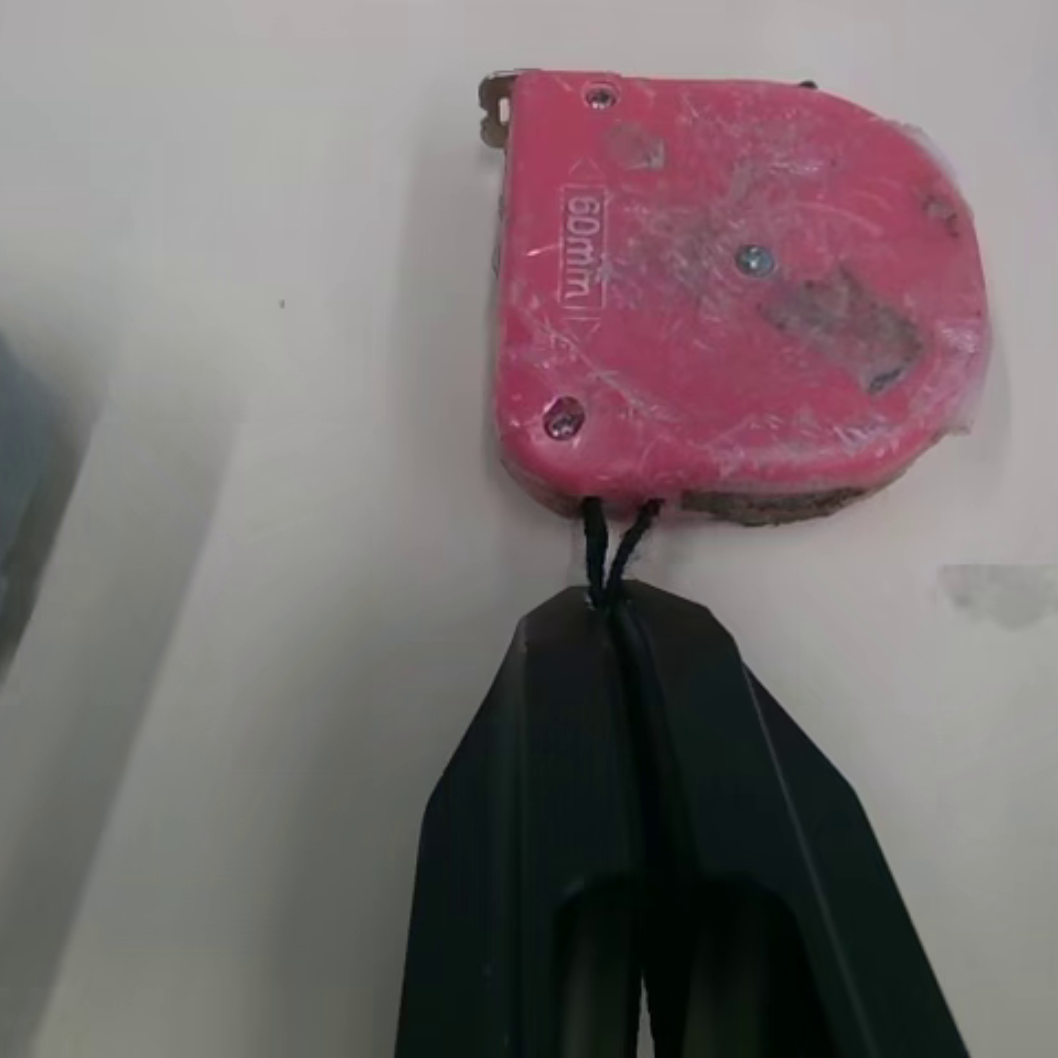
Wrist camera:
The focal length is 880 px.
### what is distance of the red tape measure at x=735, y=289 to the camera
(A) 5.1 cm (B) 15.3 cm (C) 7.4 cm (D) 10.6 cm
(D) 10.6 cm

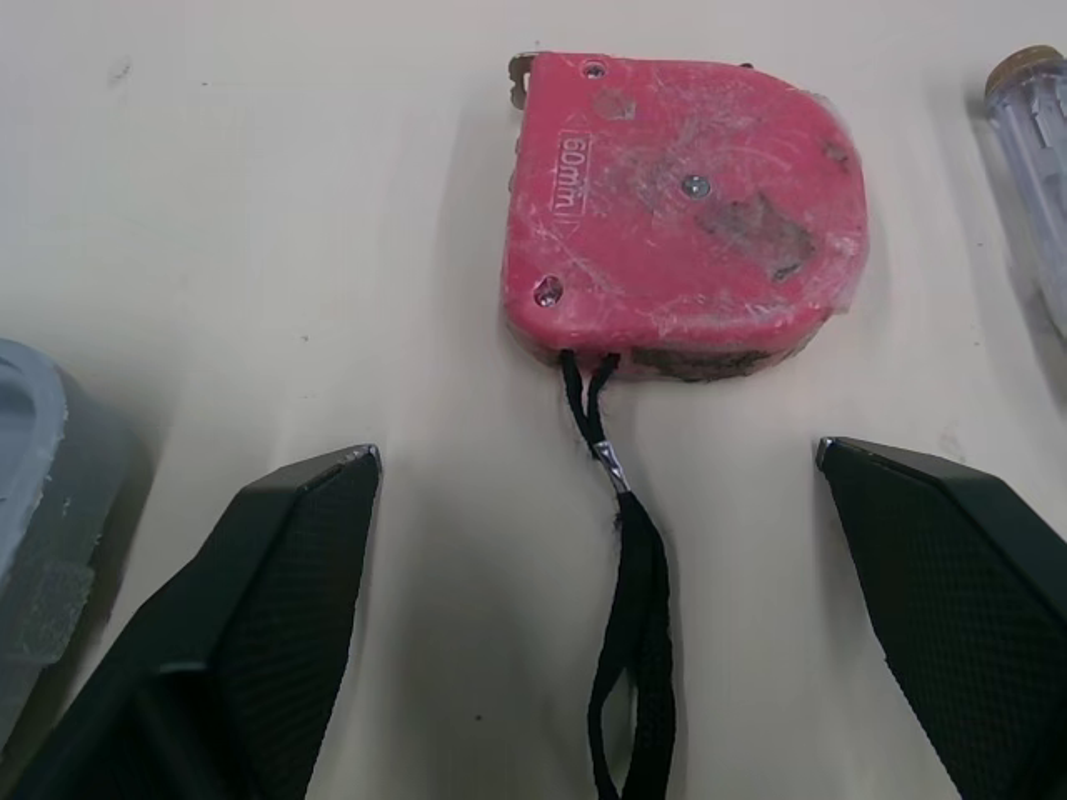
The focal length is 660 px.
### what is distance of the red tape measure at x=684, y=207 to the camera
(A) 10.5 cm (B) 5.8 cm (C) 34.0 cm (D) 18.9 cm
(A) 10.5 cm

